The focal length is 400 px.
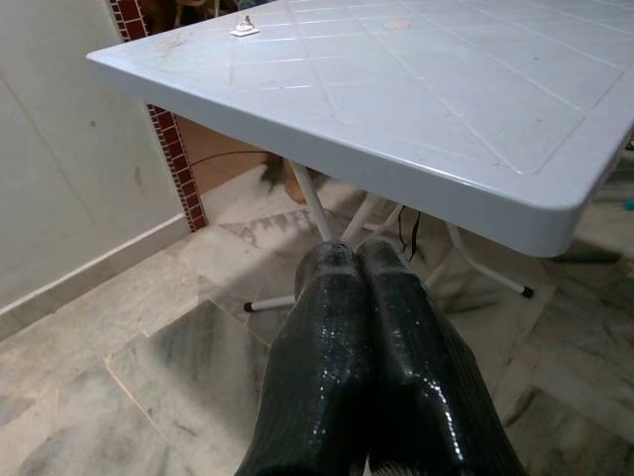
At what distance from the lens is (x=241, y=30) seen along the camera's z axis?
71.8 centimetres

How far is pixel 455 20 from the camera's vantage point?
0.658 metres

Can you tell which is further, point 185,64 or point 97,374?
point 97,374

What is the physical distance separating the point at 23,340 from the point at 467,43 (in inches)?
50.59

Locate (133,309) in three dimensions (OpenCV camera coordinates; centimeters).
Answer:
(-51.8, 23.0, 115.7)

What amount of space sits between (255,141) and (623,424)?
96.5 centimetres

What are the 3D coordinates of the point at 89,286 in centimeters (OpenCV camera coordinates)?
(-68.2, 17.2, 122.6)

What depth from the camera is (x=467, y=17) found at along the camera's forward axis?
66.4 cm

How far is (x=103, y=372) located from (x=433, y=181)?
1016 millimetres

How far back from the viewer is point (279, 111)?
0.420 meters

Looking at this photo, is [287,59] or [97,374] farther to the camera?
[97,374]

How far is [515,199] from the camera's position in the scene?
0.267 meters

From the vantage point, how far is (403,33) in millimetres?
614

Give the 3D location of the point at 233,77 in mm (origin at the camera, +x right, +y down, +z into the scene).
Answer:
(-102, -195, 516)

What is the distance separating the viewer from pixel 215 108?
469 mm

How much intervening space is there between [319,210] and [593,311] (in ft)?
2.623

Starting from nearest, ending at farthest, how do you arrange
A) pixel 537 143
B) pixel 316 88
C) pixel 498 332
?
pixel 537 143
pixel 316 88
pixel 498 332

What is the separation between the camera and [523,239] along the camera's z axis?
10.86 inches

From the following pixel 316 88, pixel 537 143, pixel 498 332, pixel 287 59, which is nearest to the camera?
pixel 537 143

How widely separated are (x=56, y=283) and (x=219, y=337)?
51.9 centimetres

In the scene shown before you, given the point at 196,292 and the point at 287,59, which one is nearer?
the point at 287,59

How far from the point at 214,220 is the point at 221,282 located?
1.046 feet

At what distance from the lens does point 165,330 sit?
108.8cm
